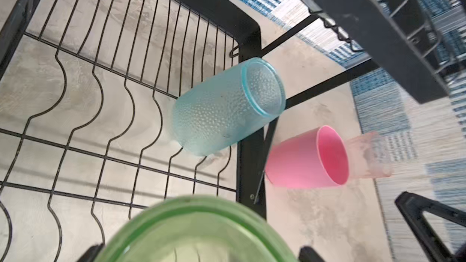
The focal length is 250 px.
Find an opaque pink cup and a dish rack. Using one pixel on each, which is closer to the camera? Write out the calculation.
Opaque pink cup: pixel (308, 160), depth: about 34.0 cm
Dish rack: pixel (55, 153), depth: about 22.9 cm
Depths: 22.9 < 34.0
Answer: dish rack
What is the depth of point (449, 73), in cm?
18.0
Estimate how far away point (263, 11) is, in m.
0.595
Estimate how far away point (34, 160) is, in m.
0.220
